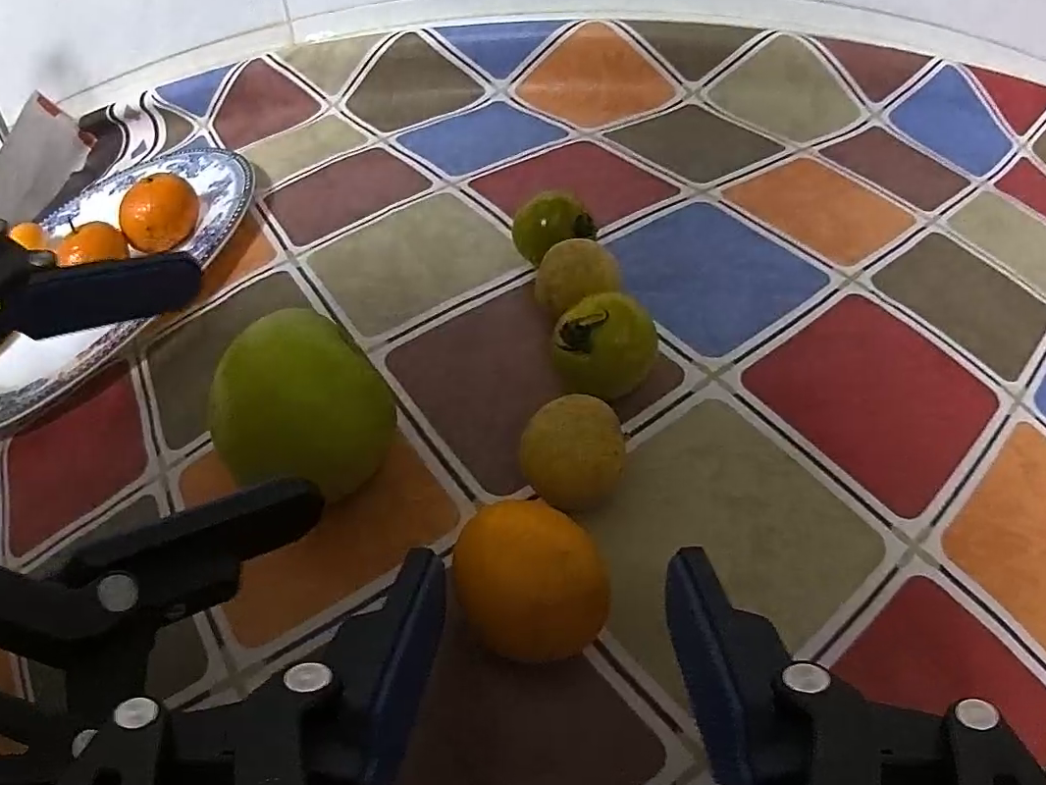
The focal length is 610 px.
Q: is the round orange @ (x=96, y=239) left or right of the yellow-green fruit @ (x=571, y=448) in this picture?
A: Left
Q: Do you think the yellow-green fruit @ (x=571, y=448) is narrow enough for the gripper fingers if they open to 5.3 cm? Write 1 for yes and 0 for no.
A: 1
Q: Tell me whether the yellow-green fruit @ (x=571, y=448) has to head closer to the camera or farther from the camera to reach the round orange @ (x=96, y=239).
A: Farther
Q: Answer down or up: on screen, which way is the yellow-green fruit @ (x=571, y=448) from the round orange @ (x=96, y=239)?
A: Down
